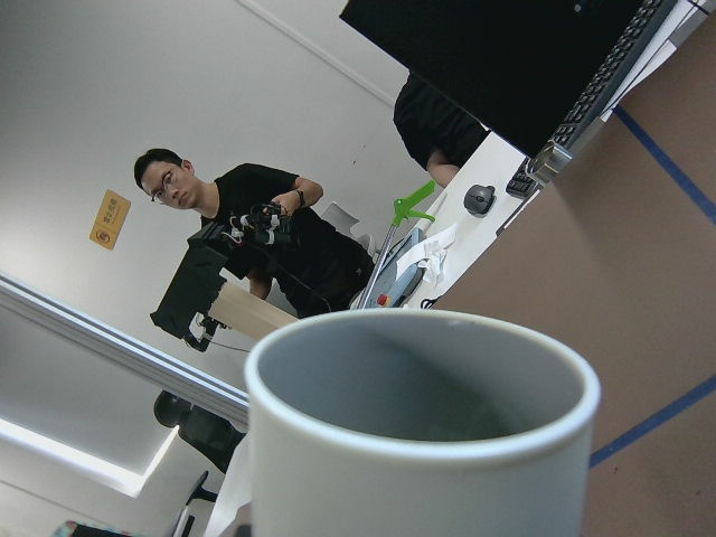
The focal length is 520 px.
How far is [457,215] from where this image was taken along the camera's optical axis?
1270 mm

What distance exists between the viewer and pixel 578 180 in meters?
0.632

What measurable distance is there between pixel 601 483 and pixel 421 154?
158.9 centimetres

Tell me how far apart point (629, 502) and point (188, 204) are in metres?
1.873

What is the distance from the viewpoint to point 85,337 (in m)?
0.935

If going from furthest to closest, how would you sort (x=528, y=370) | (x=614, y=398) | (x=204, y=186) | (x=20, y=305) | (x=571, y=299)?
(x=204, y=186), (x=20, y=305), (x=571, y=299), (x=614, y=398), (x=528, y=370)

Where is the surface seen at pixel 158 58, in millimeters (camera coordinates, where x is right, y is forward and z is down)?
(-1002, 2575, -1037)

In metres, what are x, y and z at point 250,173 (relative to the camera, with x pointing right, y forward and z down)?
(-0.430, 2.031, -0.365)

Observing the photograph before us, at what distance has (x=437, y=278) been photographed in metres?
1.153

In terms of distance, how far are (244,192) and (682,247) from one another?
1.768m

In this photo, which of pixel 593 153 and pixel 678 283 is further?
pixel 593 153

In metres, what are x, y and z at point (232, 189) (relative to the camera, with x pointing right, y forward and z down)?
(-0.498, 2.023, -0.302)

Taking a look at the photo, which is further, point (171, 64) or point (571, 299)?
point (171, 64)

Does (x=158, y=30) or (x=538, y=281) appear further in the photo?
(x=158, y=30)

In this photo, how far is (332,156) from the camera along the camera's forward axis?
2.739m

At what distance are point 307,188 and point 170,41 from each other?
46.04 inches

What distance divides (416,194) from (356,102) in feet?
4.435

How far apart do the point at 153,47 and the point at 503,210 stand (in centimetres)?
222.5

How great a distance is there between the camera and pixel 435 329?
15.4 cm

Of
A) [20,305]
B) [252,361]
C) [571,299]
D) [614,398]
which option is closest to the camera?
[252,361]

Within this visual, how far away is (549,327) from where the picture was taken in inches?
21.00

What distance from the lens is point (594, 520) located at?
0.372 metres

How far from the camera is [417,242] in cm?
133.7
